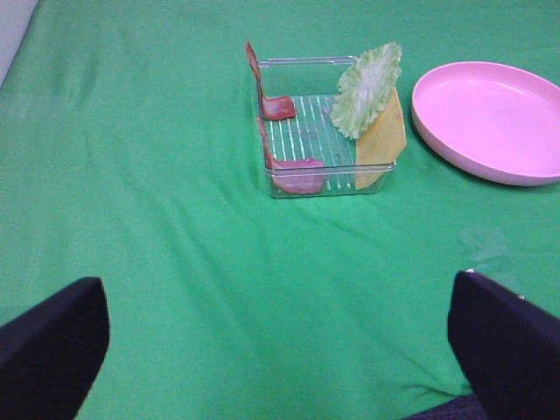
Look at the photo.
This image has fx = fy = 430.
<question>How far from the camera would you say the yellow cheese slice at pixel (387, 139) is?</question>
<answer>Close to 17.7 in.</answer>
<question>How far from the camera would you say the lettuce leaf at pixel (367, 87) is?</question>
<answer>Close to 19.8 in.</answer>
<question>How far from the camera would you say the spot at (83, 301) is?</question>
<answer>Close to 4.1 in.</answer>
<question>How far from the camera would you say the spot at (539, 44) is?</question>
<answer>Close to 26.6 in.</answer>
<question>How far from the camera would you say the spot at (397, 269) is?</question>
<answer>Close to 16.1 in.</answer>
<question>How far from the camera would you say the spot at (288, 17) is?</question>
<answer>Close to 27.4 in.</answer>
